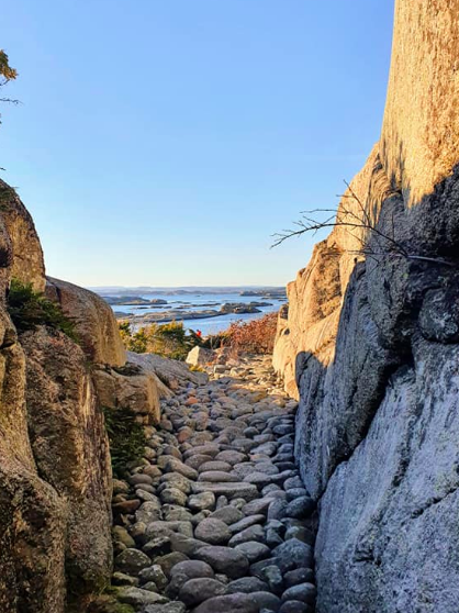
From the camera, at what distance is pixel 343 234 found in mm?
7848

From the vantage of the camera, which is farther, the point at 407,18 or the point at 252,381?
the point at 252,381

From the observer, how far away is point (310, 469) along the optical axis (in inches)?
225

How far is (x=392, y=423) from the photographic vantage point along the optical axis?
3.15 meters

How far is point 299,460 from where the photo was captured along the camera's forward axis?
661cm

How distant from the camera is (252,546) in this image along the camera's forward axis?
449cm

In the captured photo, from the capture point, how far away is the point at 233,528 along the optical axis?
4.94 meters

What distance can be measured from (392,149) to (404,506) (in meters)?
3.29

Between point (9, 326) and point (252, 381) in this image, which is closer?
point (9, 326)

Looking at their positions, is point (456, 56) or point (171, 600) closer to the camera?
point (456, 56)

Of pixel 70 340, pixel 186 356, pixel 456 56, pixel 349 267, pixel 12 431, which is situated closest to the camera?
pixel 456 56

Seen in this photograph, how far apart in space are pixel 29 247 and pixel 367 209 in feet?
14.3

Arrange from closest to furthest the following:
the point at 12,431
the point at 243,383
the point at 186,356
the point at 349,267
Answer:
the point at 12,431 → the point at 349,267 → the point at 243,383 → the point at 186,356

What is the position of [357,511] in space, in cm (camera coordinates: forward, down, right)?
(329, 140, 88)

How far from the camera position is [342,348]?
4981 mm

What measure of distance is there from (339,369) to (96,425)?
249 centimetres

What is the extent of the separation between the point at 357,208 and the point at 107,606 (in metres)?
4.93

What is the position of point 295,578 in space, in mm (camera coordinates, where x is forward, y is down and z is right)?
(3962, 2257, 552)

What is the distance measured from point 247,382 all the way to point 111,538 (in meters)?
8.31

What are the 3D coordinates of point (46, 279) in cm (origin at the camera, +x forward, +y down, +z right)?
(788, -42, -292)

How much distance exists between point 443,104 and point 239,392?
894cm

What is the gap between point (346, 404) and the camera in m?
4.31

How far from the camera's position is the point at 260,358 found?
16.4m
